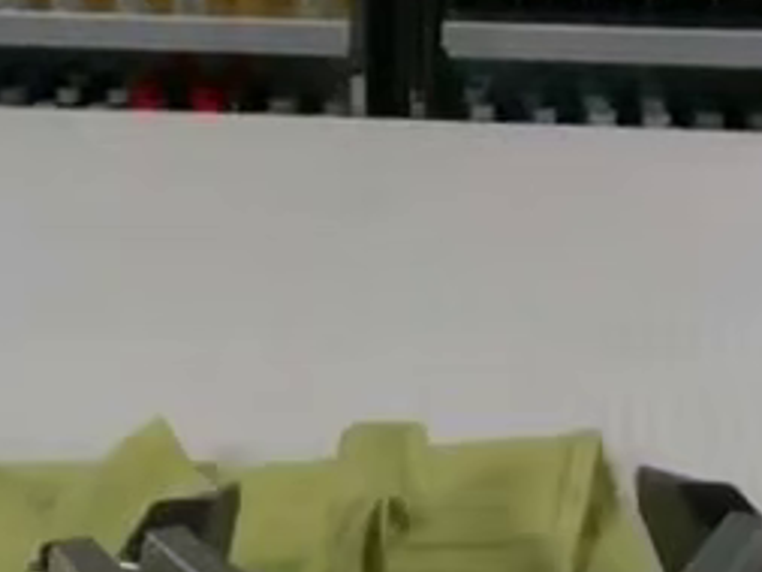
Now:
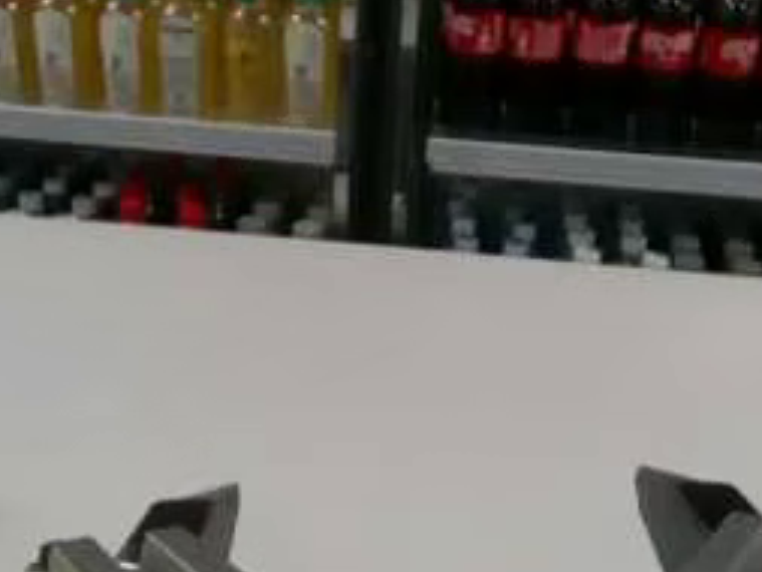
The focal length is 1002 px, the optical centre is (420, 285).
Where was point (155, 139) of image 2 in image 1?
[166, 40]
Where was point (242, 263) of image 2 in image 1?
[266, 143]
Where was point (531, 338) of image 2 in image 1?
[562, 201]
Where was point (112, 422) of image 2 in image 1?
[151, 296]
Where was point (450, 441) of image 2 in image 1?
[487, 298]
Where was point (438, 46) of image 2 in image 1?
out of view
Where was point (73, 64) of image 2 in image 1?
out of view
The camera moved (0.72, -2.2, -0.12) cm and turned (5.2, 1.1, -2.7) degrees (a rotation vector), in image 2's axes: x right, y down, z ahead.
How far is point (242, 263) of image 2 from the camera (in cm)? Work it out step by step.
Same point in image 1: (266, 143)
Lens distortion: small
With the camera's turn undone = (266, 143) rotated by (-5.2, -1.1, 2.7) degrees = (252, 227)
Disparity in y = 227 - 263 = -36 px
Pixels from centre = 227 - 285 = -58 px
Depth = (focal length * move down - pixels from centre * move ahead) / disparity = (1002 * (-2.2) - (-58) * (-0.12)) / (-36) = (-2204.4 - 6.96) / (-36) = -2211.36 / (-36) = 61.4 cm
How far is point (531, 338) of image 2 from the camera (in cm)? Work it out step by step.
Same point in image 1: (562, 201)
Lens distortion: small
With the camera's turn undone = (562, 201) rotated by (-5.2, -1.1, 2.7) degrees = (544, 298)
Disparity in y = 298 - 338 = -40 px
Pixels from centre = 298 - 285 = 13 px
Depth = (focal length * move down - pixels from centre * move ahead) / disparity = (1002 * (-2.2) - 13 * (-0.12)) / (-40) = (-2204.4 - (-1.56)) / (-40) = -2202.84 / (-40) = 55.1 cm
